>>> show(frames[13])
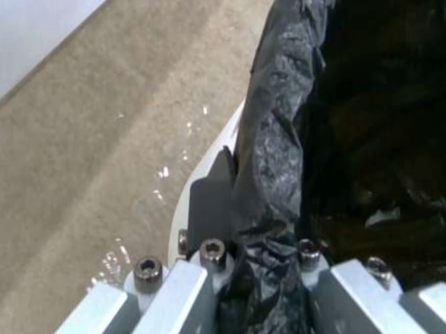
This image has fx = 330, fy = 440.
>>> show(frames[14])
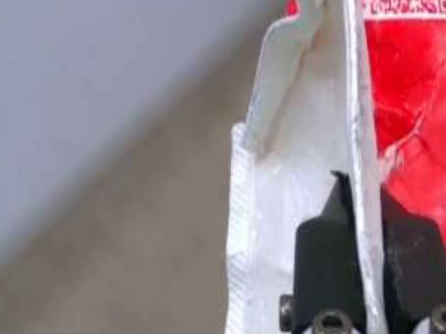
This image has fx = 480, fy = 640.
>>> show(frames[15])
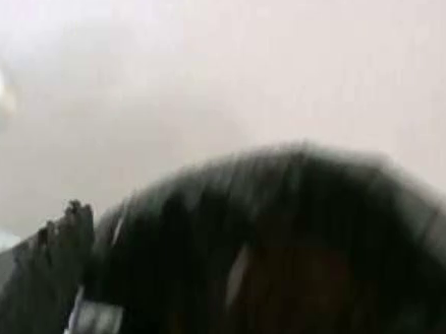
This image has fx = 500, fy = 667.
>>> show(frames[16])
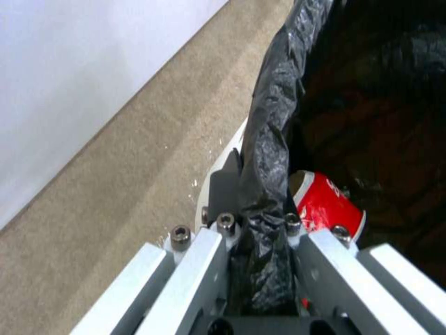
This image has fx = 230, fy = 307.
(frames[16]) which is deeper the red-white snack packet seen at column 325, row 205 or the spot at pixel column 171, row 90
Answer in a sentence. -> Of the red-white snack packet seen at column 325, row 205 and the spot at pixel column 171, row 90, the one sitting further away is the spot at pixel column 171, row 90.
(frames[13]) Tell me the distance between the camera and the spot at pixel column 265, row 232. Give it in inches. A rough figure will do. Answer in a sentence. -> The camera sees the spot at pixel column 265, row 232 at a depth of 4 inches.
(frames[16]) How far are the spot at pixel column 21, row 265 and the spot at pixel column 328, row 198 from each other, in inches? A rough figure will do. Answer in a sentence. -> The straight-line distance between the spot at pixel column 21, row 265 and the spot at pixel column 328, row 198 is 18 inches.
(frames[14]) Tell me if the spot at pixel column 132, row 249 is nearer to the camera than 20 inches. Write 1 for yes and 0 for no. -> 0
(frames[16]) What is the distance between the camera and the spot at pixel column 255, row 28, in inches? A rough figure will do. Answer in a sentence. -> In camera coordinates, the spot at pixel column 255, row 28 has a depth of 32 inches.
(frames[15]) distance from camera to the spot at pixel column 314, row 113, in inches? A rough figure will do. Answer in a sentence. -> Looking through the camera, the spot at pixel column 314, row 113 is about 24 inches away.
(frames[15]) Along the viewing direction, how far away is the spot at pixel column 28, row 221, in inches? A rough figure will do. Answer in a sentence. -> The distance between the camera and the spot at pixel column 28, row 221 comes out to 22 inches.
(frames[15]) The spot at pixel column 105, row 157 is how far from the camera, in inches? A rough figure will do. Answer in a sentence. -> The camera is separated from the spot at pixel column 105, row 157 by 22 inches.
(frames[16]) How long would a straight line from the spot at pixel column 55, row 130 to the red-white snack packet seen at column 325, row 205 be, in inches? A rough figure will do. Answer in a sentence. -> As the crow flies, the spot at pixel column 55, row 130 to the red-white snack packet seen at column 325, row 205 is 17 inches.
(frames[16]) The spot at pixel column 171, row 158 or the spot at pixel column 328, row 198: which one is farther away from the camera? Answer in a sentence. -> Comparing the spot at pixel column 328, row 198 and the spot at pixel column 171, row 158, the more distant object is the spot at pixel column 171, row 158.
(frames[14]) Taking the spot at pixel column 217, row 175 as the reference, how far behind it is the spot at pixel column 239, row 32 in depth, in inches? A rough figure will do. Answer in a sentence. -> Seen from the camera, the spot at pixel column 239, row 32 lies further off than the spot at pixel column 217, row 175 by about 15 inches.
